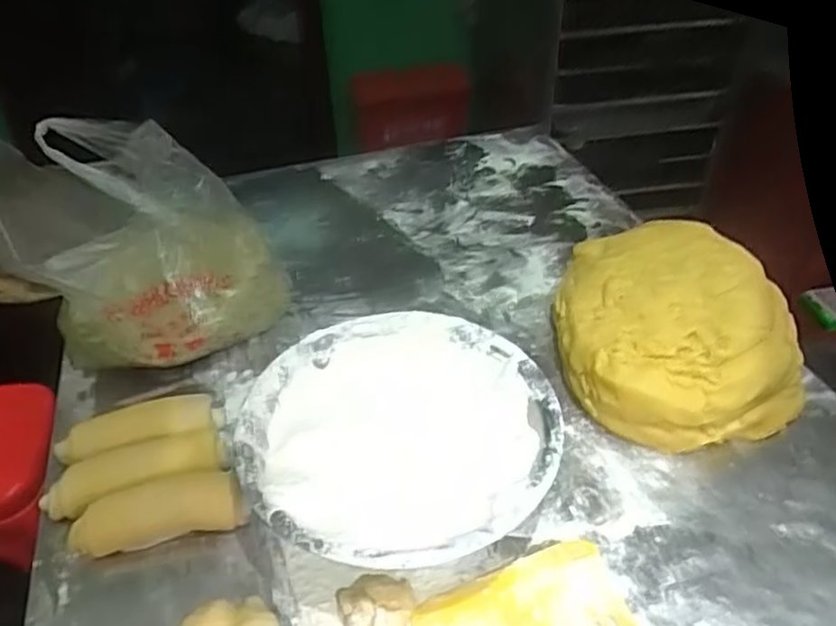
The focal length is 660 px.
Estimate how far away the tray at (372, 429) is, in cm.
61.7
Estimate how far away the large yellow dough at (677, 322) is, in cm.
72.2
